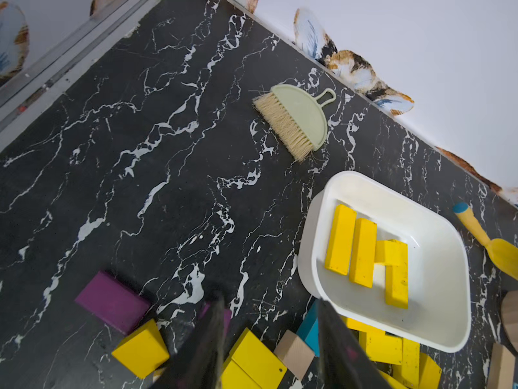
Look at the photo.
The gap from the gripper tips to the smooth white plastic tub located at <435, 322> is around 33.2 cm.
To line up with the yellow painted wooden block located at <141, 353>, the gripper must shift left.
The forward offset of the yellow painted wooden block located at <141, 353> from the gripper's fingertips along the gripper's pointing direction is 5.2 cm.
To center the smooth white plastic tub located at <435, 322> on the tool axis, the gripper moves 22.8 cm to the right and 20.3 cm down.
